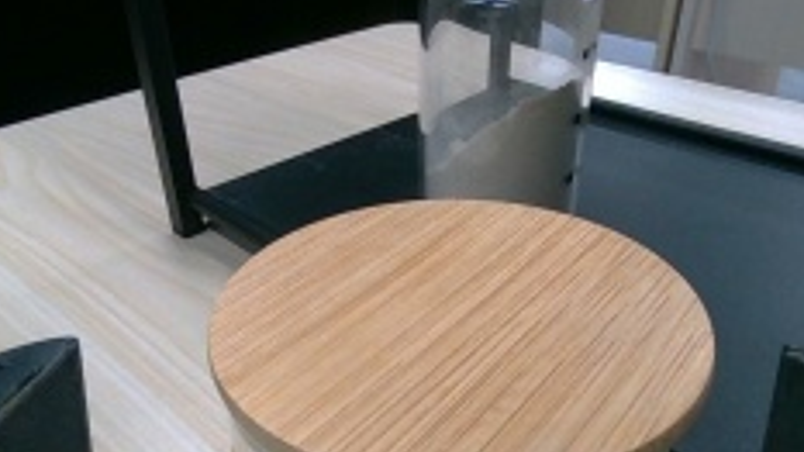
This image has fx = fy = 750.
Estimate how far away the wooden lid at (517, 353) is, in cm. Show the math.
Physical span ≈ 6.2 cm
Opposite edges: (212, 353), (712, 353)
Apparent span = 712 - 212 = 500 px
Distance = focal length * physical span / apparent span = 750 * 6.2 / 500 = 9.3 cm
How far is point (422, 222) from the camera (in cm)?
12.5
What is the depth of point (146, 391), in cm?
21.9
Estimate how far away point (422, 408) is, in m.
0.087
